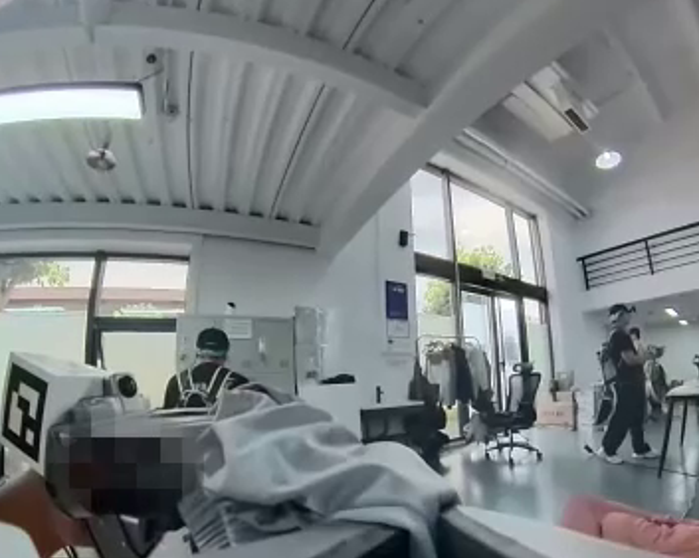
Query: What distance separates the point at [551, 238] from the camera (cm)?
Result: 535.1 cm
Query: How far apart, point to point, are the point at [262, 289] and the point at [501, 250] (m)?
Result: 4.250 m
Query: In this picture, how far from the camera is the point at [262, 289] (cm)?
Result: 298.0 cm
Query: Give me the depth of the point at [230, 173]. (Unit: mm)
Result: 2448 mm
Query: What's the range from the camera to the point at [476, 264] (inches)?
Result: 183.4 in
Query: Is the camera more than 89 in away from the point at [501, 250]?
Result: yep
